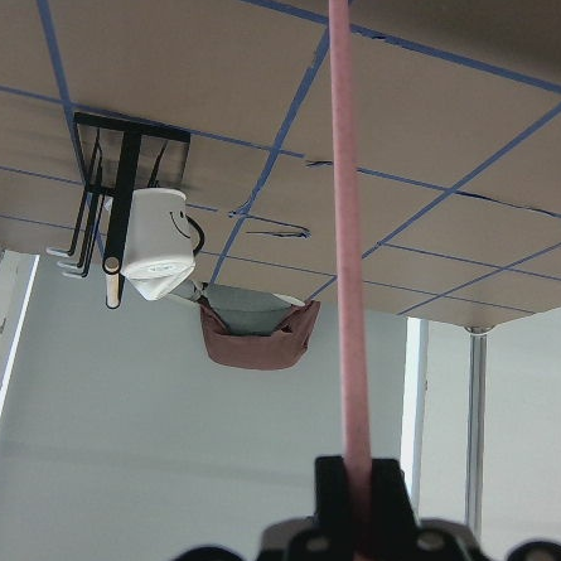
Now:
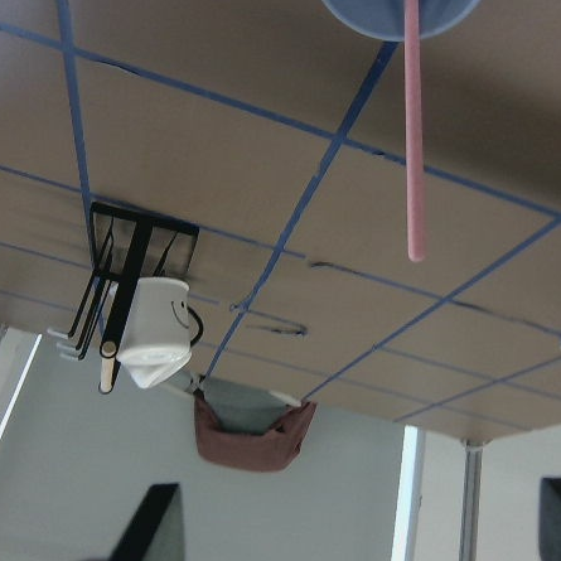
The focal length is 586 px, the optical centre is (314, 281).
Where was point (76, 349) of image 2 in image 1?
[78, 267]
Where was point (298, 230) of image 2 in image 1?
[294, 128]
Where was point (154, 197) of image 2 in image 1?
[139, 102]
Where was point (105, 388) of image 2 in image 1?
[112, 303]
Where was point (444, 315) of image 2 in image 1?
[449, 207]
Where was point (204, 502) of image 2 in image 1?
[220, 401]
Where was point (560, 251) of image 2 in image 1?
out of view
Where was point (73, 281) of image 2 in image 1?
[66, 198]
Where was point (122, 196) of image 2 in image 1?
[106, 103]
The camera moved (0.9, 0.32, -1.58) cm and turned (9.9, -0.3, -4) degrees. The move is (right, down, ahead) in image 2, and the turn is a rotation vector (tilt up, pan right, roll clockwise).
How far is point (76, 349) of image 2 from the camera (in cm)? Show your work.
Match in image 1: (78, 267)
Lens distortion: small
Without the rotation = (78, 267) rotated by (-9.9, 0.3, 4) degrees = (78, 352)
Disparity in y = 352 - 349 = 3 px, too small to triangulate
Depth by eye ≈ 74.7 cm
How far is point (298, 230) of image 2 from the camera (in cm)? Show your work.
Match in image 1: (294, 128)
Lens distortion: small
Without the rotation = (294, 128) rotated by (-9.9, 0.3, 4) degrees = (305, 232)
Disparity in x = 305 - 298 = 7 px, too small to triangulate
Depth by eye ≈ 68.6 cm
